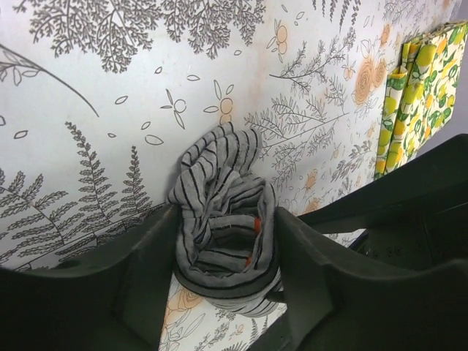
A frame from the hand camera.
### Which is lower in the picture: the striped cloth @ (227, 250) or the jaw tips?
The striped cloth @ (227, 250).

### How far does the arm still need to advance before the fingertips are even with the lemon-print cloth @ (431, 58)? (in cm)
23.3cm.

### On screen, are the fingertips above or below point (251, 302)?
Above.

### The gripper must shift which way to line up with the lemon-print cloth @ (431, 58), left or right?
Right.

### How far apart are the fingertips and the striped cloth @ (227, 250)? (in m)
0.019m.

